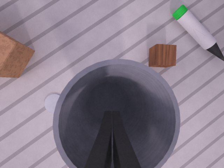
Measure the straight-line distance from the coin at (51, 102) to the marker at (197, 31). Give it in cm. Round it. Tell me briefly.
I get 20 centimetres.
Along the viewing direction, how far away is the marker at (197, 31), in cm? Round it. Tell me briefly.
Looks like 18 centimetres.
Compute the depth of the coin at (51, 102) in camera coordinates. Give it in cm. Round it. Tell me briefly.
Approximately 17 centimetres.
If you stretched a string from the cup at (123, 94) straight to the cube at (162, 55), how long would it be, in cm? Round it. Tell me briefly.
It comes to 6 centimetres.
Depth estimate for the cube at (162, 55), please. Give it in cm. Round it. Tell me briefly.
About 16 centimetres from the camera.
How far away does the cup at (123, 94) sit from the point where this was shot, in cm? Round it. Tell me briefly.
18 centimetres, roughly.
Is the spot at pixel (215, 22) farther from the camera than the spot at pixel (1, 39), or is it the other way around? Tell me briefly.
The spot at pixel (215, 22).
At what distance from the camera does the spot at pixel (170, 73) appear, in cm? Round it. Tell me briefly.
Roughly 19 centimetres.
